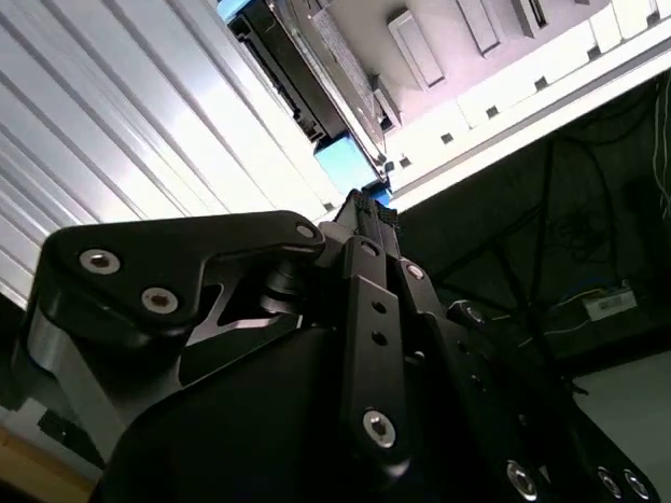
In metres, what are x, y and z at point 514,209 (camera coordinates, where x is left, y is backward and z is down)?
(-0.539, -1.279, -0.127)

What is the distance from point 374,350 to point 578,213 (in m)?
1.402

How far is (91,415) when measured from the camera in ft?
0.220

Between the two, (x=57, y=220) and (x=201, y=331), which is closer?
(x=201, y=331)

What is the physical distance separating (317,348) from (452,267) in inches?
53.49

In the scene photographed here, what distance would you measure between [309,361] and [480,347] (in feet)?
0.161

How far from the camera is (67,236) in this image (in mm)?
73

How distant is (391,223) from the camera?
15.6 cm

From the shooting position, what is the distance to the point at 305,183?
0.383m

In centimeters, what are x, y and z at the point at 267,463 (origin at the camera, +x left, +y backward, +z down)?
(1.0, -6.0, 3.0)

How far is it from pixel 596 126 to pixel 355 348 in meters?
1.324

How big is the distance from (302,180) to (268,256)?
0.946 ft

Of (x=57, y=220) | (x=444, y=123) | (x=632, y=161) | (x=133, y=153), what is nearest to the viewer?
(x=444, y=123)

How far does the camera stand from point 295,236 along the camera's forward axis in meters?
0.109

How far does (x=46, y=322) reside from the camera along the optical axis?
0.234 feet

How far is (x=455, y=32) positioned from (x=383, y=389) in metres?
0.298

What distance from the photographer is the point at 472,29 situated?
0.293 meters

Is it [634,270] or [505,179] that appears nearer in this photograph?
[505,179]

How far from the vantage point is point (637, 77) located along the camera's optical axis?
316mm

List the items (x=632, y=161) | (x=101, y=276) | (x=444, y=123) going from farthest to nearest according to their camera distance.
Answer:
(x=632, y=161) > (x=444, y=123) > (x=101, y=276)

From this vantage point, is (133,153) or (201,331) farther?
(133,153)

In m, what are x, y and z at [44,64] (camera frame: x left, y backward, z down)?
(0.233, -0.337, -0.150)

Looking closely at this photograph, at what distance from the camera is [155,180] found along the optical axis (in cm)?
39.0
